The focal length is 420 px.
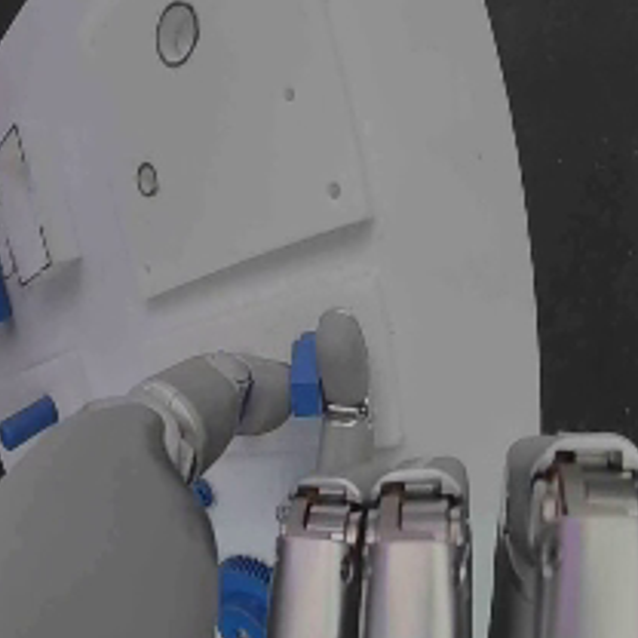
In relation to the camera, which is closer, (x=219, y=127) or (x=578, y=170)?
(x=578, y=170)

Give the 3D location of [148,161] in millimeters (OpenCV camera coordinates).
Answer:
(-69, -55, 162)

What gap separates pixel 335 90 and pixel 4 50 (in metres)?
0.208

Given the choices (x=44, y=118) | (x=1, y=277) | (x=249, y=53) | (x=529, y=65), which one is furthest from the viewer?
(x=1, y=277)

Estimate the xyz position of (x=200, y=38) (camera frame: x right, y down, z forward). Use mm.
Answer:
(-41, -87, 144)

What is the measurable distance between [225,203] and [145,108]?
0.168 ft

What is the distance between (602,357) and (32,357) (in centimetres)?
30.5

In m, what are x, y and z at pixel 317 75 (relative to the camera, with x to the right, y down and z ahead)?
(0.001, -0.066, 0.134)

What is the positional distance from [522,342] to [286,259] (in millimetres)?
86

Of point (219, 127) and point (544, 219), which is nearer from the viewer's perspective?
point (544, 219)

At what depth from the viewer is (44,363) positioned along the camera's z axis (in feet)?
0.712

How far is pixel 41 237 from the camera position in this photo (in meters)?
0.179

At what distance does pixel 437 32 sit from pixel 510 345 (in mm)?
83

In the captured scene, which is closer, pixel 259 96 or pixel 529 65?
pixel 529 65

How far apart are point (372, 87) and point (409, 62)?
14 mm

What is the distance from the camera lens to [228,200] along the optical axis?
0.501ft

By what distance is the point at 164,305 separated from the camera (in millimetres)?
182

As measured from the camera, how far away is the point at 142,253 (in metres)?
0.173

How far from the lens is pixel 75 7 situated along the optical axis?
0.543 feet

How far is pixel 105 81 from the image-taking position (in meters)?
0.164

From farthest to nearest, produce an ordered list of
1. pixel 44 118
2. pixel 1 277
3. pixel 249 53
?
pixel 1 277
pixel 44 118
pixel 249 53

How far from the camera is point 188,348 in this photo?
177 mm

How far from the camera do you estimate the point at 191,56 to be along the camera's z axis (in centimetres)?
14.7
